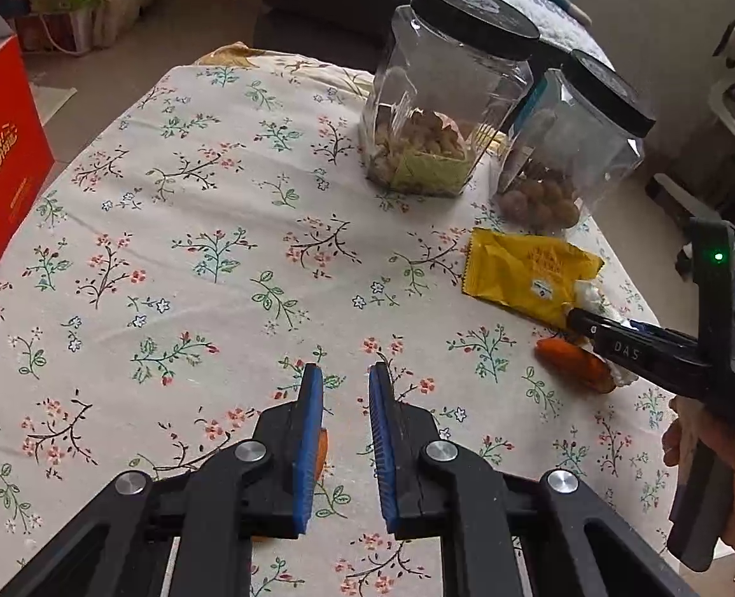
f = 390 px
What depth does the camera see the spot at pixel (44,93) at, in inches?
23.3
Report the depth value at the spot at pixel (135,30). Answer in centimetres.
76.9
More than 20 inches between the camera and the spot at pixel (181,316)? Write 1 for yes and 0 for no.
0
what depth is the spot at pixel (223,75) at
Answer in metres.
0.324
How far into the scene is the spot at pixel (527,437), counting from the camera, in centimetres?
24.4
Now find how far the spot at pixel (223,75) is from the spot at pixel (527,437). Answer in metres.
0.412
